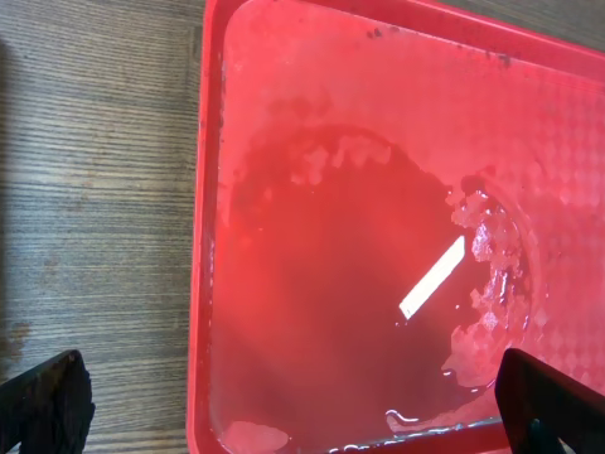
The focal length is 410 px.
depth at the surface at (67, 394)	3.4 in.
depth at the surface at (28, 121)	7.6 in.
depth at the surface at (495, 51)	11.9 in.
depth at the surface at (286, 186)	9.4 in.
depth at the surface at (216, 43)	8.8 in.
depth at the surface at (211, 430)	8.7 in.
